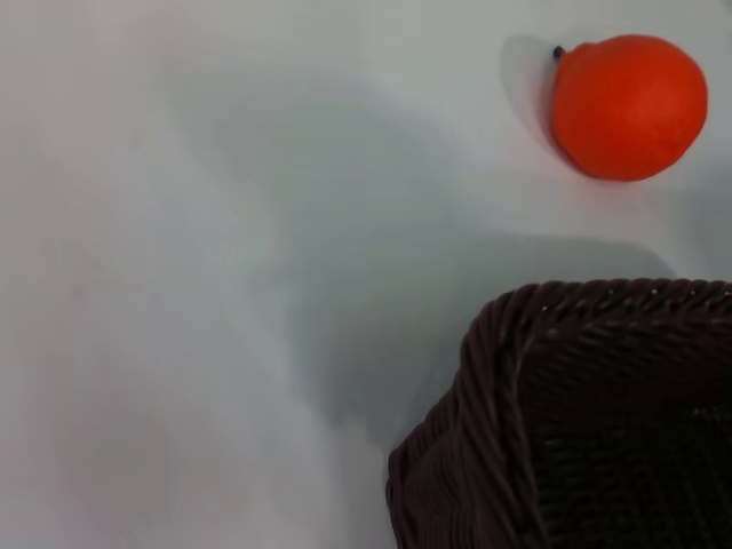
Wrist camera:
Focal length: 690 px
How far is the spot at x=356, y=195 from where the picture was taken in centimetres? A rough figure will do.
Depth: 29cm.
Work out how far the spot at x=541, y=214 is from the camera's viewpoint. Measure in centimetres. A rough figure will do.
31cm, roughly.
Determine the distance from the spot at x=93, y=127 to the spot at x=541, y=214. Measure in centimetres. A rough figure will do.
They're about 19cm apart.
